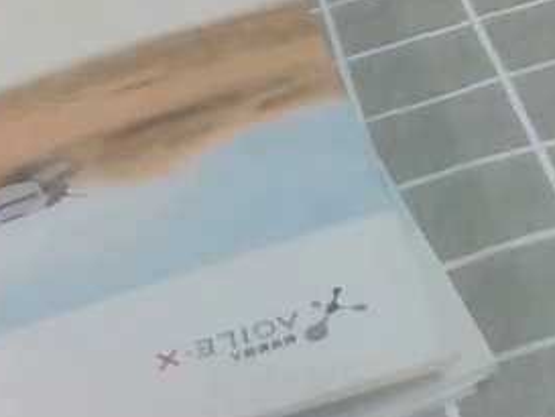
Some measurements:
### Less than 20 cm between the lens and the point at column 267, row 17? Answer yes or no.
No.

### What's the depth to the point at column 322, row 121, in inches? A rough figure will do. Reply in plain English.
The depth of the point at column 322, row 121 is 14 in.

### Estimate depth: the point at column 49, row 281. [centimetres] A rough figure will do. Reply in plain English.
The estimated depth of the point at column 49, row 281 from the camera is 34 cm.

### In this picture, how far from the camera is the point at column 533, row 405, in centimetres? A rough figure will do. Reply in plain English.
Measured from the camera, the point at column 533, row 405 is 28 cm away.

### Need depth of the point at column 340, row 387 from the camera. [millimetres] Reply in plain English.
Along the camera's viewing axis, the point at column 340, row 387 is 279 mm out.

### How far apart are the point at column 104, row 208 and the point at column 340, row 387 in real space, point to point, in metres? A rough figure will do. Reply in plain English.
The distance from the point at column 104, row 208 to the point at column 340, row 387 is 0.11 m.

